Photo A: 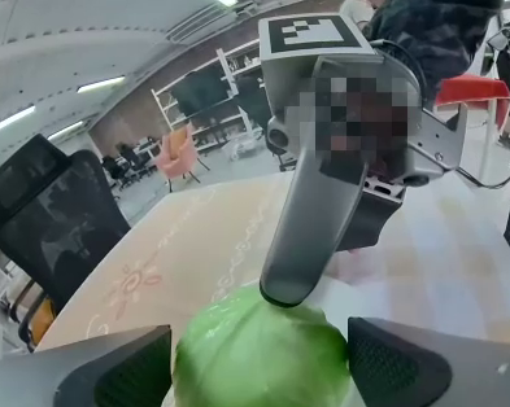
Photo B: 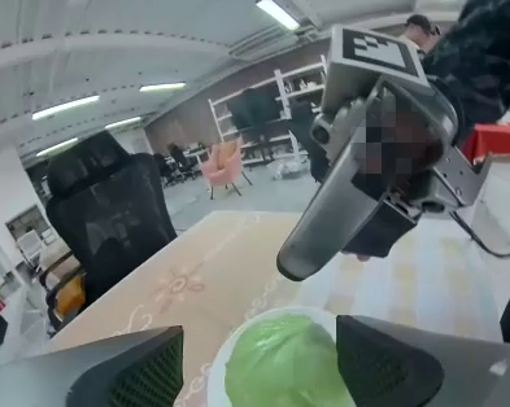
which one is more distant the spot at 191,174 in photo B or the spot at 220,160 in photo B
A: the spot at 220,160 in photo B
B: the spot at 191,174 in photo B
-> B
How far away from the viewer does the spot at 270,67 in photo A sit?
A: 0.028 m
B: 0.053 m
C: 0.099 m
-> C
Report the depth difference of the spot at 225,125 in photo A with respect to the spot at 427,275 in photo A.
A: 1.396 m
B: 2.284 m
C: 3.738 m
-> C
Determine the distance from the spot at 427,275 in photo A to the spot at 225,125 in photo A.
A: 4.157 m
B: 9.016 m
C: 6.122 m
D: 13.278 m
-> A
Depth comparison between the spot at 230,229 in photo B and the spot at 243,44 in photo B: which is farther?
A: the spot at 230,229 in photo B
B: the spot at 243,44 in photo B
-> B
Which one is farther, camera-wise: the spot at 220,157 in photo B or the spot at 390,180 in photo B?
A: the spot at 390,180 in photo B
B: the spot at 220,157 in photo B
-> B
